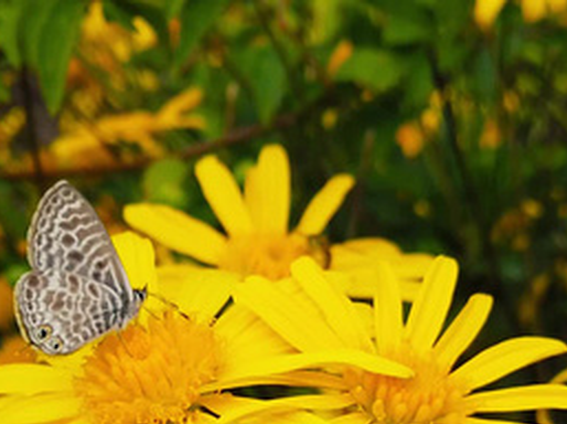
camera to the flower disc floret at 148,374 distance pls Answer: Looks like 16.5 cm.
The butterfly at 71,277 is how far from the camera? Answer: Depth: 17.4 cm.
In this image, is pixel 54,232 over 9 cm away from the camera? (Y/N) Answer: Y
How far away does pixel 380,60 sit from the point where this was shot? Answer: Somewhere near 23.2 cm.
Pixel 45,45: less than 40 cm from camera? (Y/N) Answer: Y
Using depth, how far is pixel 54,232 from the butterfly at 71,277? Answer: Around 0.6 cm, point to point.
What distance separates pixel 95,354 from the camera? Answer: Depth: 17.1 cm.
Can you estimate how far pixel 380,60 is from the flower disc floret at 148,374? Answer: About 8.3 cm, straight-line.
